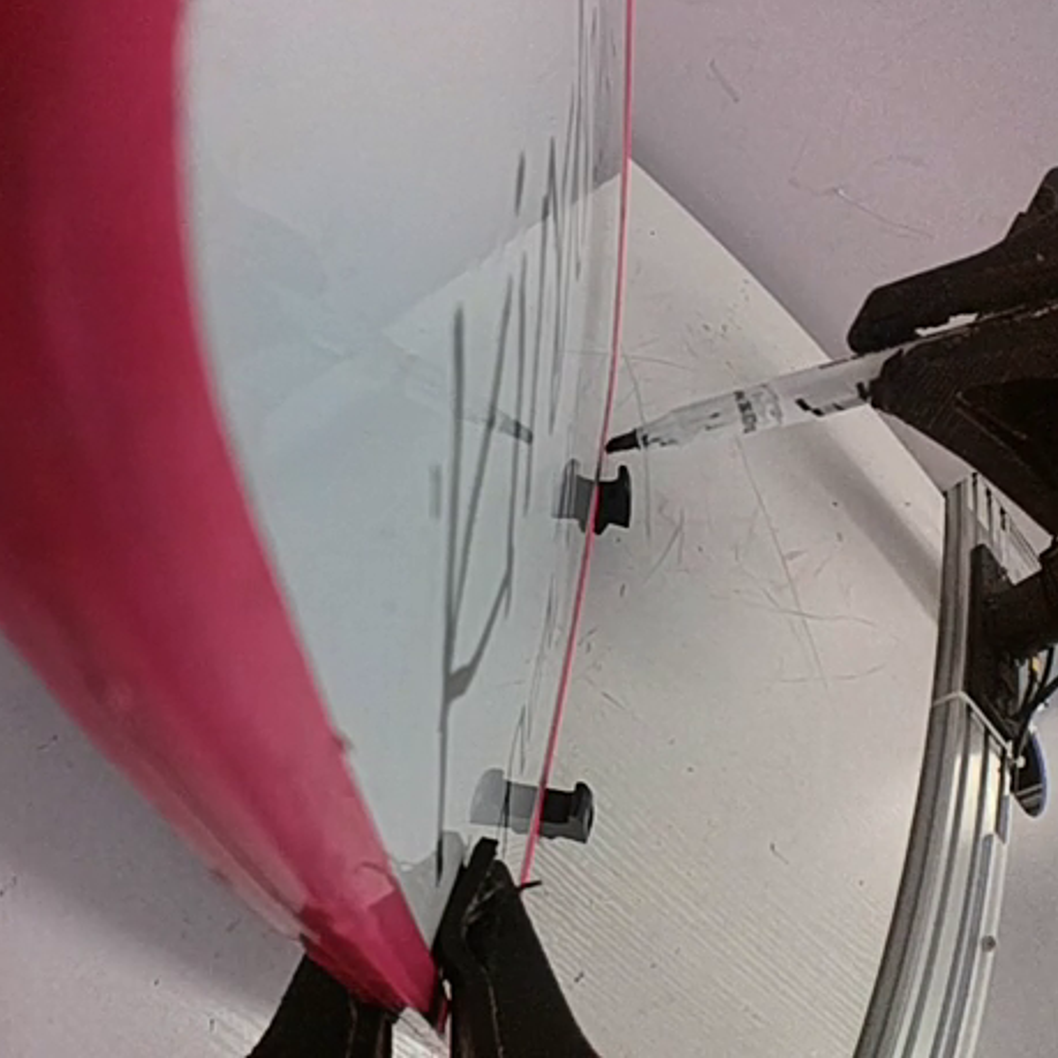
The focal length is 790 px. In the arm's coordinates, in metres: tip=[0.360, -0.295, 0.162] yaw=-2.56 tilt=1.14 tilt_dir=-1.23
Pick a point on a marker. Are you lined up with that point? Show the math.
Marker: at (833, 388)
Where the gripper would land if lowered straight down: (196, 935)
Error right in the picture: about 0.070 m
Error up in the picture: about 0.087 m
Picture right, in the arm's axes = (cos(yaw), sin(yaw)) = (cos(-2.56), sin(-2.56)) = (-0.836, -0.549)
Picture up, in the arm's axes = (-sin(yaw), cos(yaw)) = (0.549, -0.836)
Move = error right * picture right + error up * picture up = 0.070 * (-0.836, -0.549) + 0.087 * (0.549, -0.836) = (-0.011, -0.111) m
Goal = tip + move = (0.360, -0.295) + (-0.011, -0.111) = (0.349, -0.406) m
Distance to move = sqrt((-0.011)^2 + (-0.111)^2) = 0.112 m
Lined up (within 0.02 m)? 0.112 >= 0.02, so no
